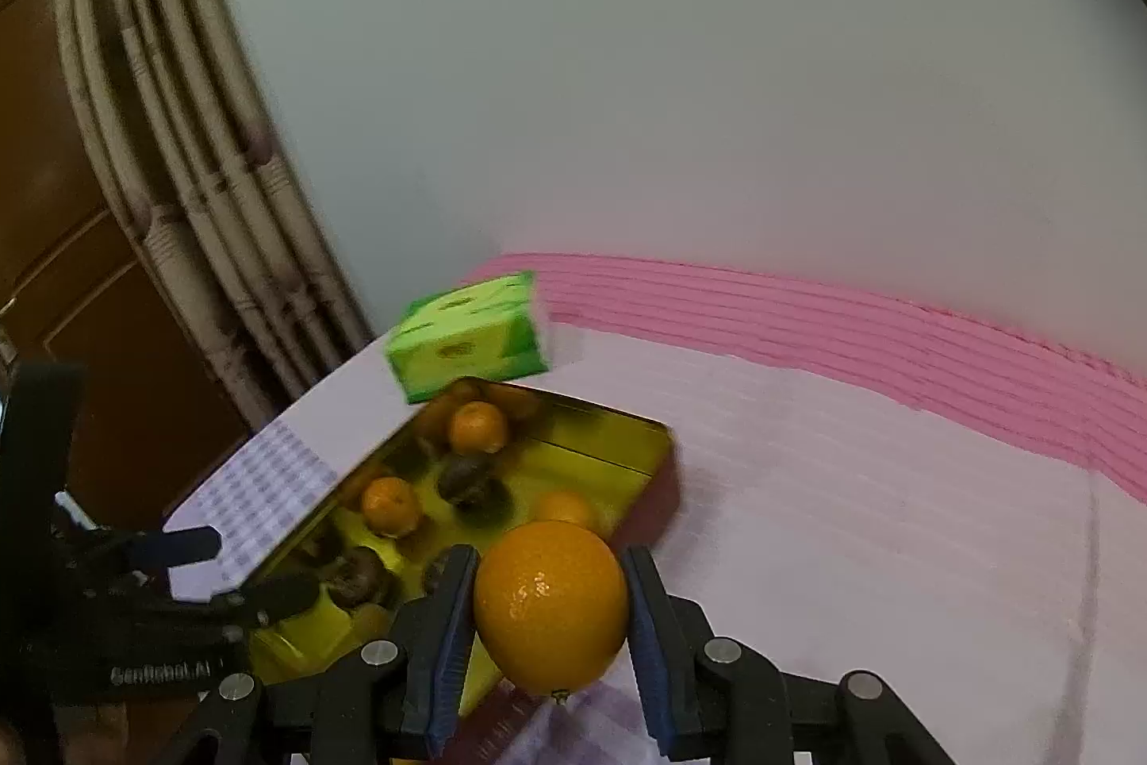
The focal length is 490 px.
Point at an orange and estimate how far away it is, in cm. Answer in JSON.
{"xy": [550, 591], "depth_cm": 9.5}
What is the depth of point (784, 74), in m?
0.28
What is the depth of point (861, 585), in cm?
19.4
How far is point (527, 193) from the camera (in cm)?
57.3
